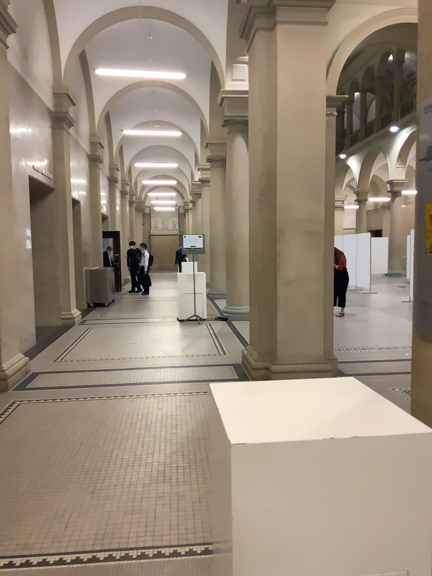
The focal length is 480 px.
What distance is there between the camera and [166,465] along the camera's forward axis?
10.9 ft

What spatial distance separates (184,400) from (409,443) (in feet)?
11.5

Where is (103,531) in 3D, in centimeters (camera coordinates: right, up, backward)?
(-60, -135, -258)

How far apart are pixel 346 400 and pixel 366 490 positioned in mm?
336

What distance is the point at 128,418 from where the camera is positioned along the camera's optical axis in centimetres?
422

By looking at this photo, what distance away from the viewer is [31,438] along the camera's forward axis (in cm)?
381

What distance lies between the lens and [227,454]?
4.97 feet

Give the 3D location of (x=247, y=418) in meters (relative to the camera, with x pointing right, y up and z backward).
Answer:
(0.10, -0.43, -1.49)

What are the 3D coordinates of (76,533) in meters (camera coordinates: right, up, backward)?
(-0.74, -1.35, -2.56)

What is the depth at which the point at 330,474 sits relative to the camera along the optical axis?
1.35 meters

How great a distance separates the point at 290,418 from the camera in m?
1.49

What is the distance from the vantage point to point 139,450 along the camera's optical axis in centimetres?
357

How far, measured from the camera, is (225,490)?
1596 millimetres

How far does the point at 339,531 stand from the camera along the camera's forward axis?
1368 millimetres
